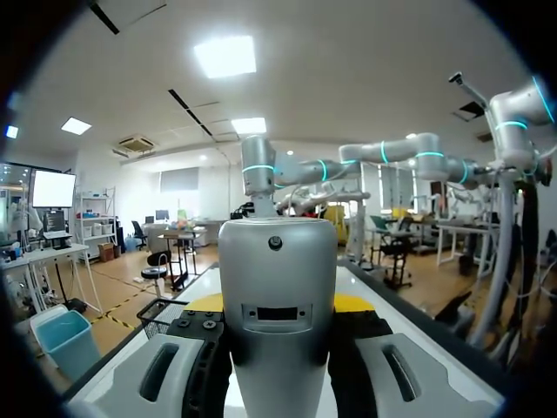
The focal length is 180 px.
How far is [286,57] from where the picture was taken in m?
1.428

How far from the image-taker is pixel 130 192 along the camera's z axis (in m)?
3.860

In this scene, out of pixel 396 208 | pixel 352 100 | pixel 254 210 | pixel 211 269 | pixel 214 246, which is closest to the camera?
pixel 254 210

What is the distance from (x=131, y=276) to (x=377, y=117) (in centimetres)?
501.0

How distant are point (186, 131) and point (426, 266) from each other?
5159 mm

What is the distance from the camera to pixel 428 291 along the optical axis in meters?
1.589

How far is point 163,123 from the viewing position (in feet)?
8.069

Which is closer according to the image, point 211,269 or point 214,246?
point 211,269

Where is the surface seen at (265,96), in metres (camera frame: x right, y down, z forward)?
(-0.255, -1.703, 2.231)

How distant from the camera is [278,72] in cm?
170.7

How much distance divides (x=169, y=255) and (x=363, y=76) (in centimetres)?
307.2

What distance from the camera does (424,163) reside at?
520mm

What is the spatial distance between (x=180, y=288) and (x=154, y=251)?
2.263 meters

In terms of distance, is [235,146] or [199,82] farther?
[235,146]

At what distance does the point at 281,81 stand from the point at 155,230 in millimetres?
4025

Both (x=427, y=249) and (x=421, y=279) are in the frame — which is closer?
(x=421, y=279)

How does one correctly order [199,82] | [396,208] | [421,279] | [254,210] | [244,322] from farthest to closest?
[396,208]
[421,279]
[199,82]
[254,210]
[244,322]

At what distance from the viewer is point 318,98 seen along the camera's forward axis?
7.526 feet

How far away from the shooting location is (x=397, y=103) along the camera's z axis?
2.040 meters

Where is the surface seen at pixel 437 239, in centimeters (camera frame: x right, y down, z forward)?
(389.6, 59.5, 341.8)

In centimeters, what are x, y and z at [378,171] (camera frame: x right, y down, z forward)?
(257.1, -117.4, 441.6)

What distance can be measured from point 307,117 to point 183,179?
3.822 metres

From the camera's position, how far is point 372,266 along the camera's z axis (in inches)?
79.83
